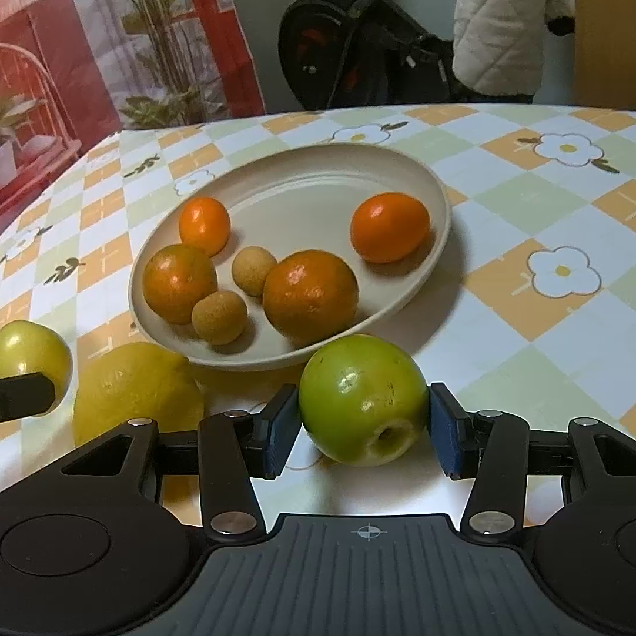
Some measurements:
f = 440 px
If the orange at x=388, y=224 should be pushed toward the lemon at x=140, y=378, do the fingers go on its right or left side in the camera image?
right
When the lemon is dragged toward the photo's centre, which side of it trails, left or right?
left
